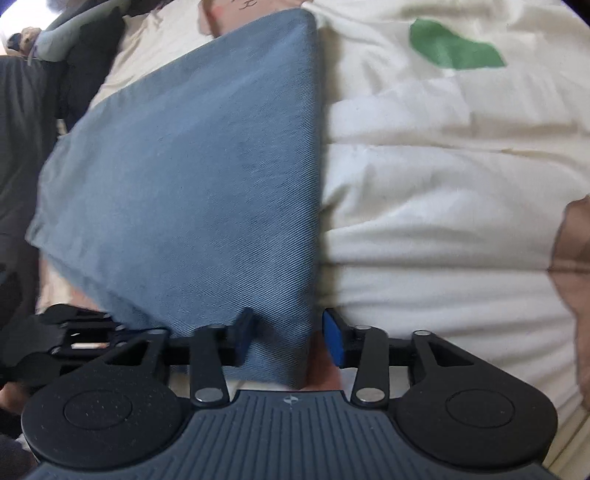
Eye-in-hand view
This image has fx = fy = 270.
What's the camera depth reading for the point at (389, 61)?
The depth is 5.8 inches.
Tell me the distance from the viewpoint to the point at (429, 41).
It's 5.3 inches away.
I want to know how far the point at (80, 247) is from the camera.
Maybe 10.1 inches.
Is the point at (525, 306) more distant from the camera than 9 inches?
nope
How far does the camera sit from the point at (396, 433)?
Approximately 1.7 inches.
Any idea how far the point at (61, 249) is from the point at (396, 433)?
Close to 16.4 inches.
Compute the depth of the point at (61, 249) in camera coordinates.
Close to 10.9 inches.
